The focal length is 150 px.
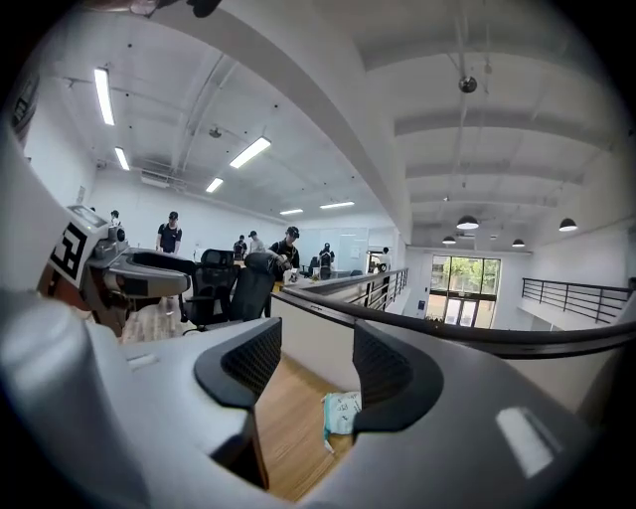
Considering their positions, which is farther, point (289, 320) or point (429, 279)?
point (429, 279)

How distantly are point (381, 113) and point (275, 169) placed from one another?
3287 millimetres

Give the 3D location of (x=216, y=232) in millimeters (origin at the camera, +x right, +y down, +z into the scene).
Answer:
(-3666, -573, 4873)

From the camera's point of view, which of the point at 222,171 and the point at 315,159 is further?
the point at 222,171

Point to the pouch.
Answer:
(341,411)

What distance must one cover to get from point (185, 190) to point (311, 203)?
487.5cm

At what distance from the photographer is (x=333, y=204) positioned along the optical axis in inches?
187.26

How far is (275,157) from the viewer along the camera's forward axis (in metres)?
3.63

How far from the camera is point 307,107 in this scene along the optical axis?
78.8 cm

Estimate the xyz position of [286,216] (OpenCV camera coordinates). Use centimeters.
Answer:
(-135.1, -142.3, 659.4)

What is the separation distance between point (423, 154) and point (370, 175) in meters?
2.50

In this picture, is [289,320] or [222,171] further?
[222,171]

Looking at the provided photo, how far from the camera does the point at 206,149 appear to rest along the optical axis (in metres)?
3.03

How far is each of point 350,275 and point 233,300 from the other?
437.9 cm

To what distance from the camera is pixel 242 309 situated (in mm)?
1158

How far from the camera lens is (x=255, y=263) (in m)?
1.21

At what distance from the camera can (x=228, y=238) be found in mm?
5214

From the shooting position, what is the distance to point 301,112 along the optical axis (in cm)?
218.4
